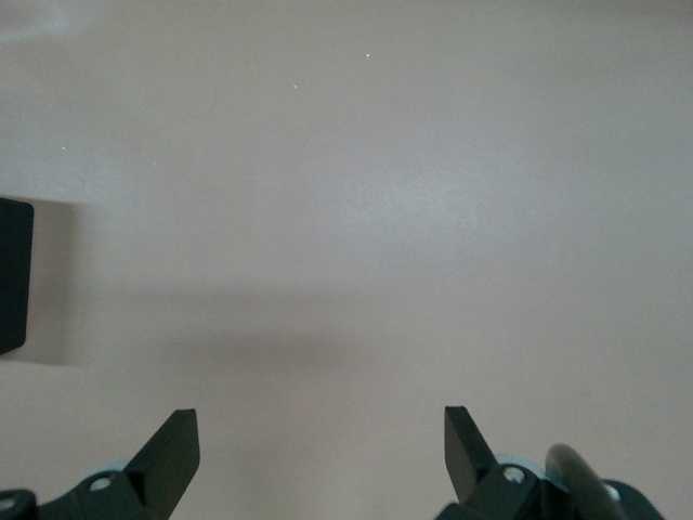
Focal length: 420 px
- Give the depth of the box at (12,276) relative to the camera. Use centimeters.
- 60.4 centimeters
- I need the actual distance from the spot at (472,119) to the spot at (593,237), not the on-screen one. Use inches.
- 9.9 inches
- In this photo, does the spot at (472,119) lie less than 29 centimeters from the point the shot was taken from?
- No
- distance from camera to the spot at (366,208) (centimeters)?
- 62.3 centimeters
